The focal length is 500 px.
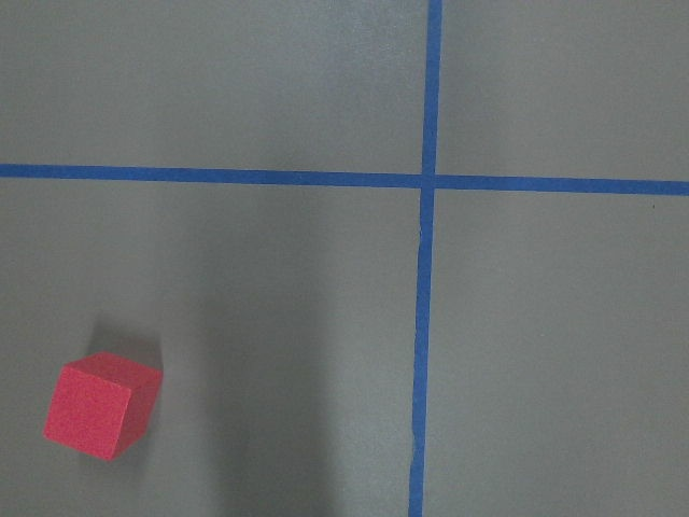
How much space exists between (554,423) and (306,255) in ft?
0.71

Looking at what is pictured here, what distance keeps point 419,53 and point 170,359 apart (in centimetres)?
29.0

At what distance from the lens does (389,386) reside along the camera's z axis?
36.4 centimetres

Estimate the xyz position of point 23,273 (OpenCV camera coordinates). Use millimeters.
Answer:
(-244, 12, 375)

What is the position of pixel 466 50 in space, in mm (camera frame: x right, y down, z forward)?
(88, -149, 359)

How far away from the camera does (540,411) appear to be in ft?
1.18

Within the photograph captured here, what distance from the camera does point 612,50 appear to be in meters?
0.35

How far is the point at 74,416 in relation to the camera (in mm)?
318

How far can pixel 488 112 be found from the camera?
359mm

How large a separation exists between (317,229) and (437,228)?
8.8 cm

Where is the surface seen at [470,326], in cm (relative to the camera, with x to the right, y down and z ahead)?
(9.2, 5.1, 36.1)

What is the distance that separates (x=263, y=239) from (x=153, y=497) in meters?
0.21

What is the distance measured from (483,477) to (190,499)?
21.9 centimetres

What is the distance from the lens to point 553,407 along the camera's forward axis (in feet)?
1.18

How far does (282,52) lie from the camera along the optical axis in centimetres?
36.5

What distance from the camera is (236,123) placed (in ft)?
1.21

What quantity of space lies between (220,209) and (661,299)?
32.6 centimetres

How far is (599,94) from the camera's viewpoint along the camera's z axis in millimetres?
355
